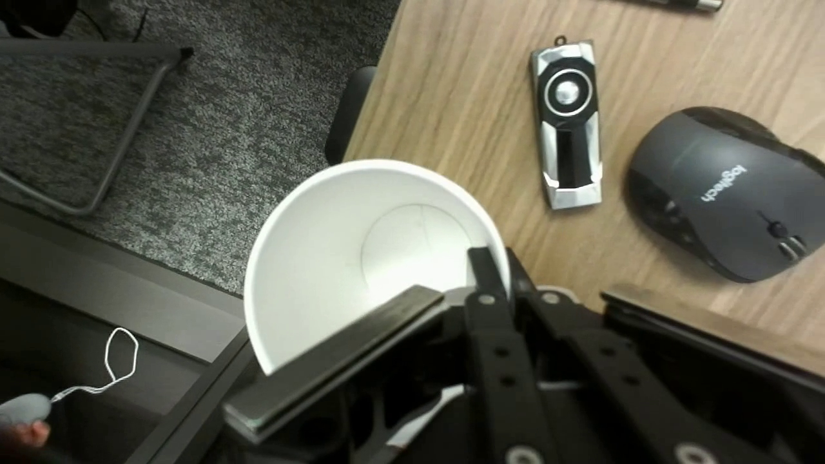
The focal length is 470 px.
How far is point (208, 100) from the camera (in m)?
0.982
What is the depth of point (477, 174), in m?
0.262
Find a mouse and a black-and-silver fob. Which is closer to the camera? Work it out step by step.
Mouse: pixel (728, 194), depth ≈ 21.0 cm
Black-and-silver fob: pixel (570, 148), depth ≈ 23.7 cm
Compare the depths: 21.0 < 23.7
Answer: mouse
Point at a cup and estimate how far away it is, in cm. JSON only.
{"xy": [309, 251], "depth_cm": 19.6}
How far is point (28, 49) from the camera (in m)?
0.671
